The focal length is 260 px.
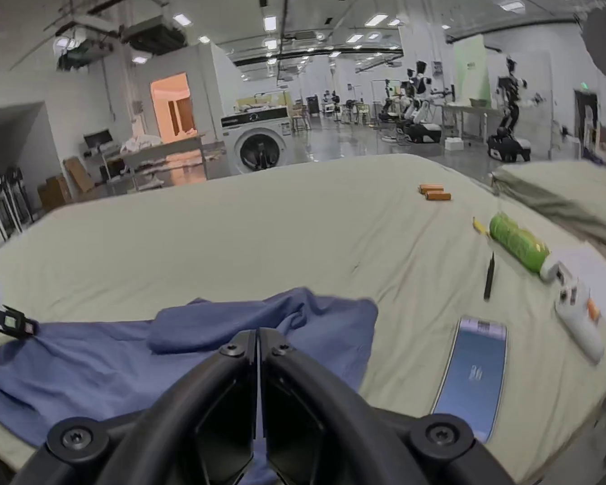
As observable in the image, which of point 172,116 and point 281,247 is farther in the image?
point 172,116

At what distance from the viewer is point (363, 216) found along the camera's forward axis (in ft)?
1.959

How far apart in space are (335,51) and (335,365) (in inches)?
368.34

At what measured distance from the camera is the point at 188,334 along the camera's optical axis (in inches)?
12.43

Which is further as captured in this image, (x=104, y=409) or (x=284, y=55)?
(x=284, y=55)

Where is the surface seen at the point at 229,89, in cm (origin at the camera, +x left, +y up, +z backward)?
(215.0, 474.5, -675.7)

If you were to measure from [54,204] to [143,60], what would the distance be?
15.237 ft

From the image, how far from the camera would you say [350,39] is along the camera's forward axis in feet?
22.684

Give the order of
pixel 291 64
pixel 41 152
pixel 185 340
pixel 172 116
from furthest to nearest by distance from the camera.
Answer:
pixel 291 64 > pixel 172 116 > pixel 41 152 > pixel 185 340

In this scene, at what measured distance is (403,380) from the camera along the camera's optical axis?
0.804 feet

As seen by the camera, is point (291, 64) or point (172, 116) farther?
point (291, 64)

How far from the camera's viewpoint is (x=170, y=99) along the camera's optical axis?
5.977m

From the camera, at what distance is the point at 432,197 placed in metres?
0.652

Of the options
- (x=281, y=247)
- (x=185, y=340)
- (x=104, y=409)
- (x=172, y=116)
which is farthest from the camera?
(x=172, y=116)

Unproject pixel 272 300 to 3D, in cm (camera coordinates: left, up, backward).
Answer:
(4.4, -8.7, -37.3)

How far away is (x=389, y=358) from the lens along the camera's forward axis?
0.894ft

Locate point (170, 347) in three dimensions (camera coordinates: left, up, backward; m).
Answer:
(0.173, -0.146, -0.297)

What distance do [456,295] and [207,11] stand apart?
10.252 m

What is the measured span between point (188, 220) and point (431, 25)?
8.011 metres

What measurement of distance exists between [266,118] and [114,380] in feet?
7.003

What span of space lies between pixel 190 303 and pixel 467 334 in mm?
398

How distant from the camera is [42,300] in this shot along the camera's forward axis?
355mm

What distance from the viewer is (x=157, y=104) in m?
5.762
